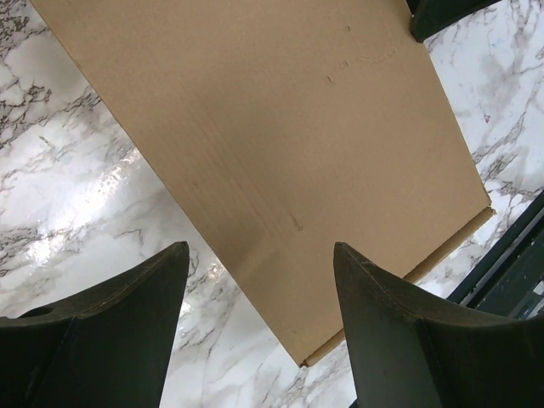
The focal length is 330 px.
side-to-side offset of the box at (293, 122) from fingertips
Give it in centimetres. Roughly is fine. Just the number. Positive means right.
2

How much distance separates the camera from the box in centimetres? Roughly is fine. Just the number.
19

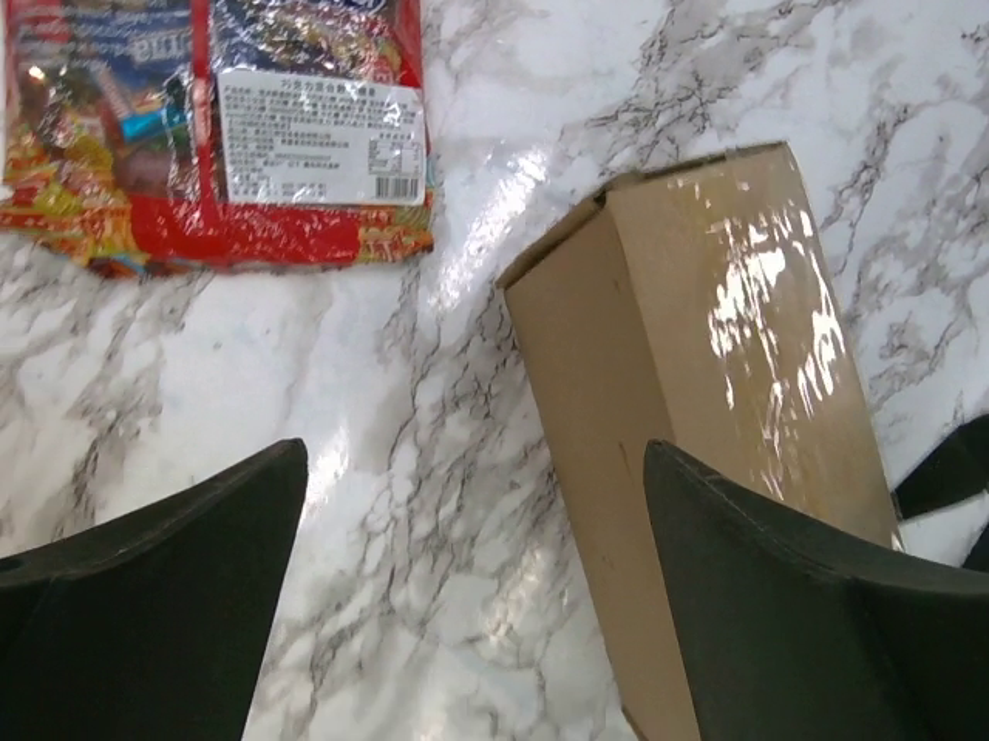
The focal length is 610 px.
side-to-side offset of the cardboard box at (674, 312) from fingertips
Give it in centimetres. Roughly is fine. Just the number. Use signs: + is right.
5

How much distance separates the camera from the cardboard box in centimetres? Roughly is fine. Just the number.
17

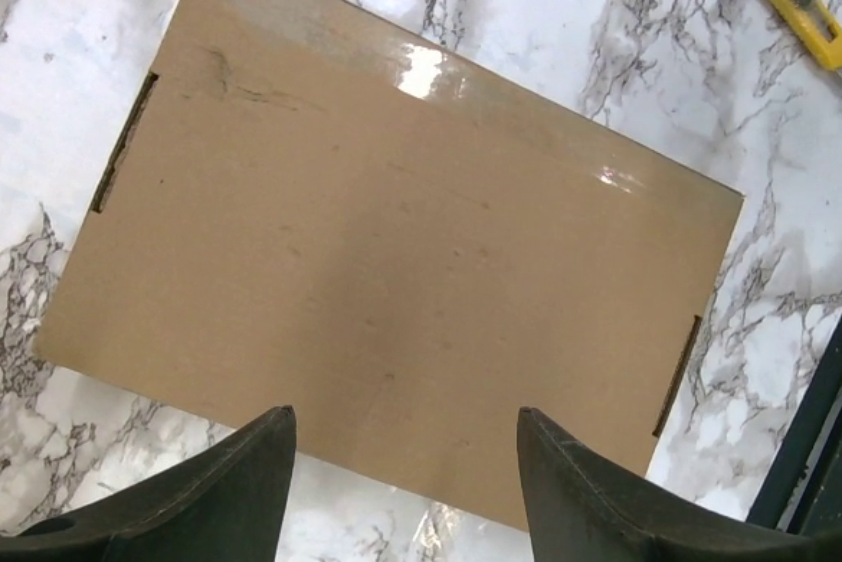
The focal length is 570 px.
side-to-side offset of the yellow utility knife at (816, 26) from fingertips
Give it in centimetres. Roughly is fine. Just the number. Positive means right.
24

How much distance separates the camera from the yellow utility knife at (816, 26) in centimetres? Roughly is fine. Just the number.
33

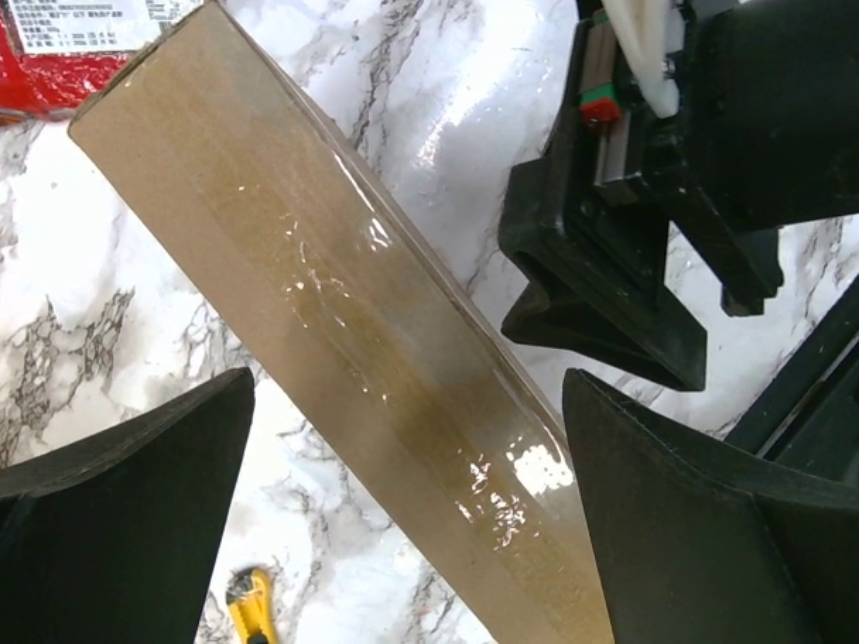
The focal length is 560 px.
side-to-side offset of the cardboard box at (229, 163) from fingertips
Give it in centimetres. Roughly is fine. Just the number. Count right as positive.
-5

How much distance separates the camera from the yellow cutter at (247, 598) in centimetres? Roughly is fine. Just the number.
38

